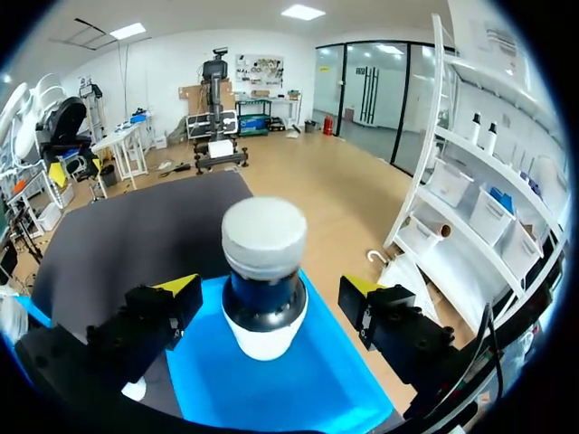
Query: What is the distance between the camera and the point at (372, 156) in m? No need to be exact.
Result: 3.0m
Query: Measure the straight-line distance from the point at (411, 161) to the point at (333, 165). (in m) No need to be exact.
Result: 1.4m
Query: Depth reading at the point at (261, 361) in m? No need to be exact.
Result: 0.2m
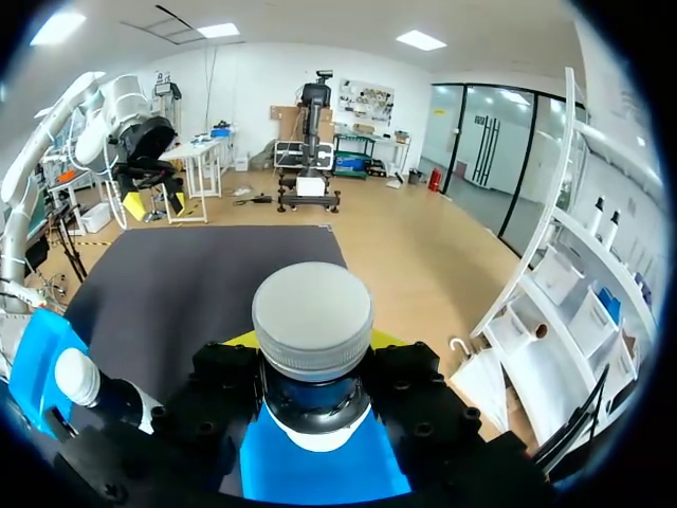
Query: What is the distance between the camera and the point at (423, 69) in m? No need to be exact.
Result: 3.2m
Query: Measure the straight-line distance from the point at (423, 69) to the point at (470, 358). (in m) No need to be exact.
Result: 5.0m
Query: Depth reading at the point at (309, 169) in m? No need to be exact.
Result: 2.4m
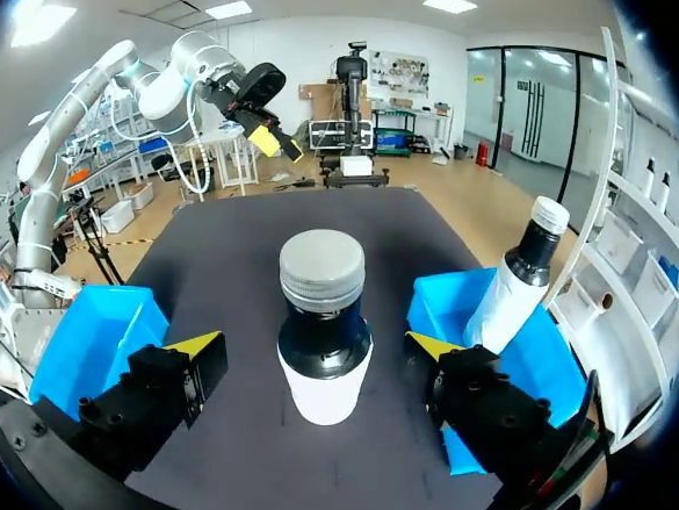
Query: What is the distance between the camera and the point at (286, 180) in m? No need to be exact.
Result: 2.7m
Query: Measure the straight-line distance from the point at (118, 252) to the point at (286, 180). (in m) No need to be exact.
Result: 2.0m
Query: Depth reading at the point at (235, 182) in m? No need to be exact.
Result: 2.6m
